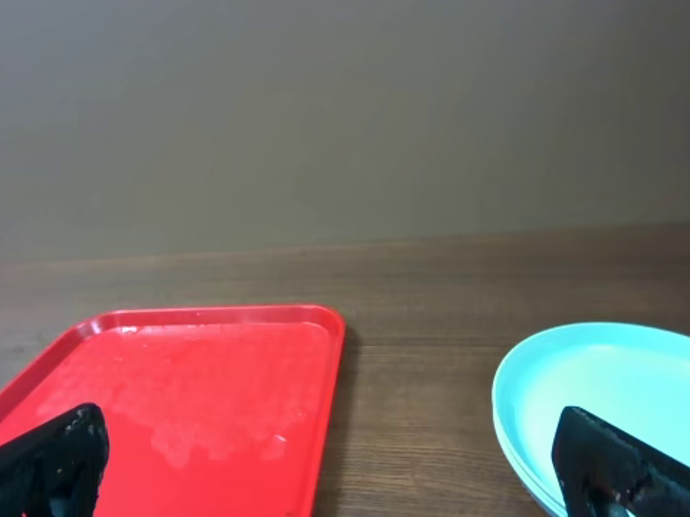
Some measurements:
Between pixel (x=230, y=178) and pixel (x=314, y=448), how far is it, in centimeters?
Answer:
It comes to 41 cm.
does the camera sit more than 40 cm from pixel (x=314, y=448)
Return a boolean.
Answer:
false
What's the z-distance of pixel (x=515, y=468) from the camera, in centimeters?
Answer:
The camera is 27 cm from pixel (x=515, y=468).
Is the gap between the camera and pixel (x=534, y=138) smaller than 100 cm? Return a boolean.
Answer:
true
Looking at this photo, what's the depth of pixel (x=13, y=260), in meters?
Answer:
That's 0.72 m.
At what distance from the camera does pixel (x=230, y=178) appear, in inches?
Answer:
Pixel (x=230, y=178) sits about 24 in away.
